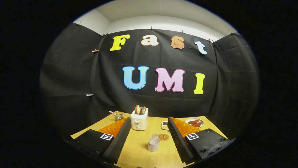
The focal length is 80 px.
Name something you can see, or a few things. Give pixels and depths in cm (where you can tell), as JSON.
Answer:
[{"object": "round brown coaster", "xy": [164, 137], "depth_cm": 43.3}, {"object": "small clear bottle", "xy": [154, 142]}, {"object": "plate", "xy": [194, 123], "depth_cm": 57.0}, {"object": "white toaster", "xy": [139, 120], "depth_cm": 50.2}, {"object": "clear glass cup", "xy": [118, 115]}, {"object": "wooden table", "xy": [137, 151]}]

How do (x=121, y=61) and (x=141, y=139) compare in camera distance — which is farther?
(x=121, y=61)

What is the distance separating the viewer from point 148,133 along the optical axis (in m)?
0.496

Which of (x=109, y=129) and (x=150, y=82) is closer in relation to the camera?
(x=109, y=129)

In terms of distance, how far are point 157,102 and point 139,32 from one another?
1.171 meters

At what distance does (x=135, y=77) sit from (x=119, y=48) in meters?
0.539

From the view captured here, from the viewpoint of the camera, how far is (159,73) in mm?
861

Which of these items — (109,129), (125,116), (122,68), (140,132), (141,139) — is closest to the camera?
(109,129)

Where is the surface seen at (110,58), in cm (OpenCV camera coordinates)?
(-54.7, -44.0, 87.3)

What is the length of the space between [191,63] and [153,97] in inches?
28.17

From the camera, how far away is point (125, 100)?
888mm

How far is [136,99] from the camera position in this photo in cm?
88.6

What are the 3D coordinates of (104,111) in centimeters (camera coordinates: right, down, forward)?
(-65.8, 40.7, 89.7)

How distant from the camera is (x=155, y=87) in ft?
2.856

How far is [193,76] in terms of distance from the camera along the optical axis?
856 mm

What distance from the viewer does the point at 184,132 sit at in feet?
0.262

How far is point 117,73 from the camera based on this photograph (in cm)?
88.1

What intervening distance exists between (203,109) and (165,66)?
0.878m
